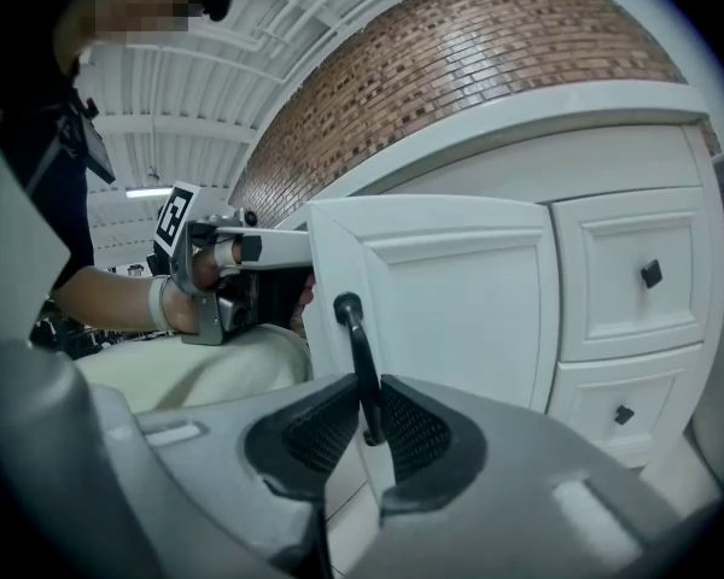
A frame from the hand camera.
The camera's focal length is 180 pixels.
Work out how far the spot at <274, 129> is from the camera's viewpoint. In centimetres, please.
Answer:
143 cm
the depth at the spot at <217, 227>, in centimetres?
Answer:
13 cm
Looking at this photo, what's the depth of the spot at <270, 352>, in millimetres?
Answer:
169 mm
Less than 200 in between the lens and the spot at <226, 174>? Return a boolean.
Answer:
true
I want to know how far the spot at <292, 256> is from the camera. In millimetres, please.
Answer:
131 mm
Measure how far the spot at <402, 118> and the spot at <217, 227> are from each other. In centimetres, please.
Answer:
99 cm
